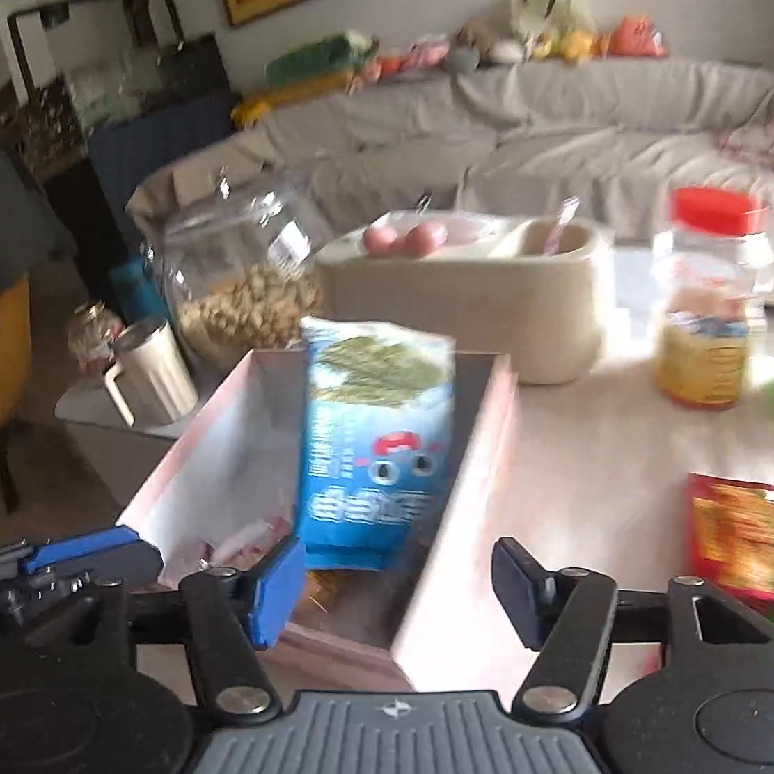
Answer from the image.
Suppose two grippers wait at opposite side edges of the image. Which one, right or left, has the longer reach to the red-capped jar?
[a] left [b] right
=> [a] left
To spot the red-capped jar near the beginning of an edge-to-edge sweep of the photo, should the sweep begin at the left or right edge?
[a] left [b] right
=> [b] right
